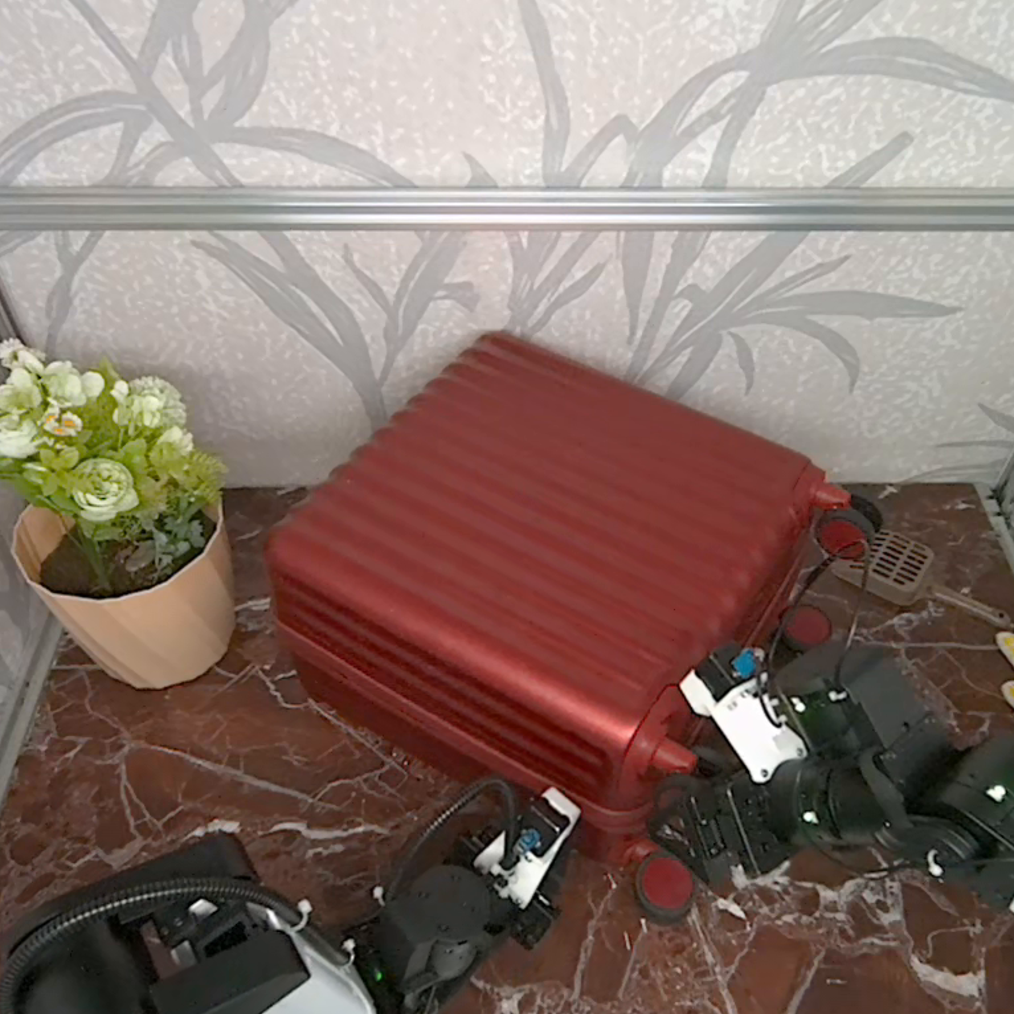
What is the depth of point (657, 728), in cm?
75.4
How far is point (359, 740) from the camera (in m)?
1.01
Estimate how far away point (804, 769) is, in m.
0.64
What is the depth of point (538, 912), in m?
0.76
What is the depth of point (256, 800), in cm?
97.2
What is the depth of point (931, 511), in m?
1.22
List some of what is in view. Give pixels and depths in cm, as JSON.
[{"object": "white flowers green plant", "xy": [138, 490], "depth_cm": 87.2}]
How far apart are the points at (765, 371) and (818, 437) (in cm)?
13.2
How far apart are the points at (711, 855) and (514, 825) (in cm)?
14.4
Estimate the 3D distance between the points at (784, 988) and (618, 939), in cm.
14.7
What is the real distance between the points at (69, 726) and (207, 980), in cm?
63.7
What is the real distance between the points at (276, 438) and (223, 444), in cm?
6.9
